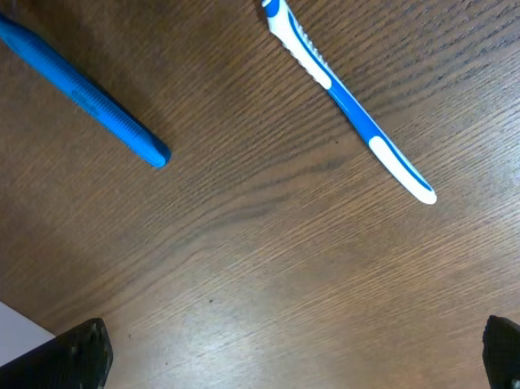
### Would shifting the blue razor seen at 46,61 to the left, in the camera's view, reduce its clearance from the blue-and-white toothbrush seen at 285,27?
No

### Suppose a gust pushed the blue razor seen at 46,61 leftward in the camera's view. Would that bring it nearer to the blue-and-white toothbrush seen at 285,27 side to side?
No

